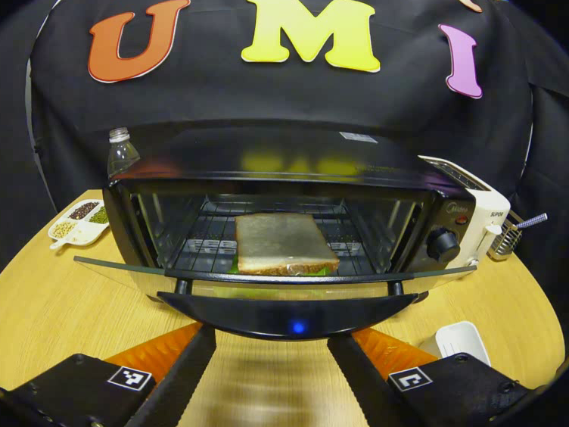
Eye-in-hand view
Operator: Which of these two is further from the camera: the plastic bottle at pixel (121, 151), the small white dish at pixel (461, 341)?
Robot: The plastic bottle.
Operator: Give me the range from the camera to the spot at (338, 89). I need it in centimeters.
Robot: 49.3 centimetres.
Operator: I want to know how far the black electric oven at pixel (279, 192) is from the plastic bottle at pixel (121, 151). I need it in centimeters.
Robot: 26.6 centimetres.
